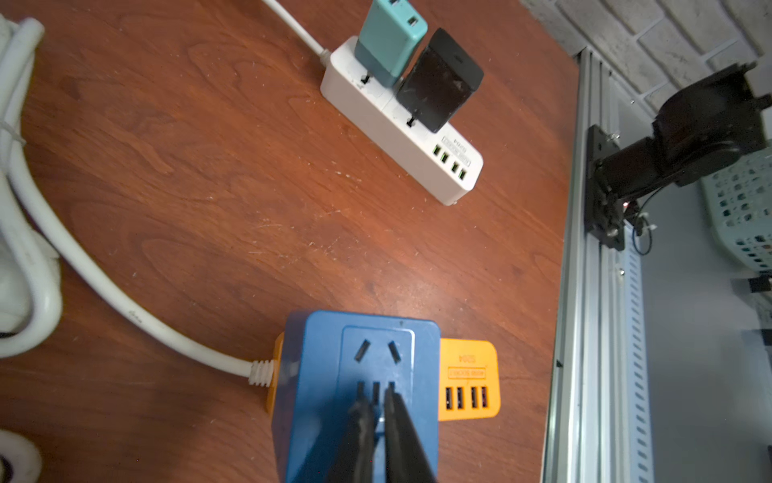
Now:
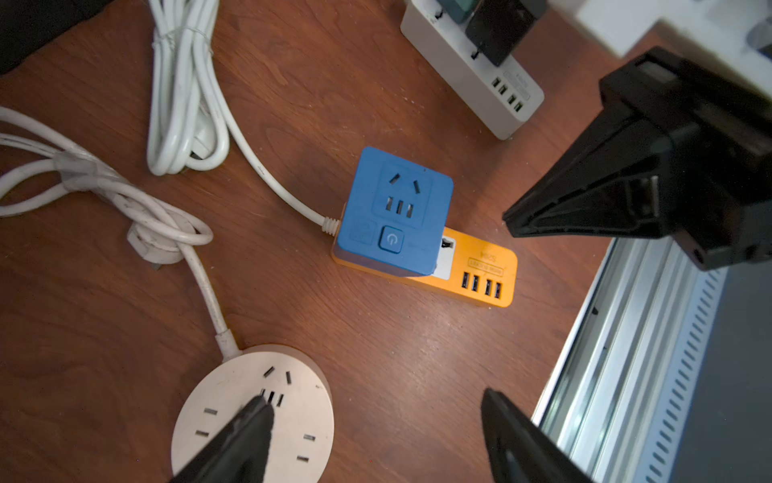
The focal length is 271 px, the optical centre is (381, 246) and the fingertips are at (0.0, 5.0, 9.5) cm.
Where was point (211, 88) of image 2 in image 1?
[17, 209]
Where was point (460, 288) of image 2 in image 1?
[446, 411]
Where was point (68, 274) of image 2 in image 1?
out of view
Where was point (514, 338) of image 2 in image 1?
[501, 433]
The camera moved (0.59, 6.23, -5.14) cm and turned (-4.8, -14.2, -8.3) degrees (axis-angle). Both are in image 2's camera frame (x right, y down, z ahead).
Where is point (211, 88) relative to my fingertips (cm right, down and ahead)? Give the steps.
Match in image 1: (17, 209)
Lens distortion: small, but non-square pixels can throw off triangulation
Estimated depth ≈ 19.6 cm
Right of the camera ≈ -12.3 cm
Down from the camera ≈ -10.8 cm
Offset = (right, down, depth) - fingertips = (-12.3, -10.8, 19.6) - (0.0, 5.0, 9.5) = (-12.3, -15.8, 10.1) cm
Between the fingers? no
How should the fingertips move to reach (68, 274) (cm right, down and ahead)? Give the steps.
Match in image 1: out of view, so can't triangulate
Estimated depth ≈ 19.3 cm
Right of the camera = (x - centre x) × depth / focal length = (68 - 381) × 19.3 / 271 = -22.3 cm
Down from the camera = (y - centre y) × depth / focal length = (274 - 246) × 19.3 / 271 = 2.0 cm
Offset = (right, down, depth) - fingertips = (-22.3, 2.0, 19.3) - (0.0, 5.0, 9.5) = (-22.3, -3.0, 9.8) cm
Between the fingers? no
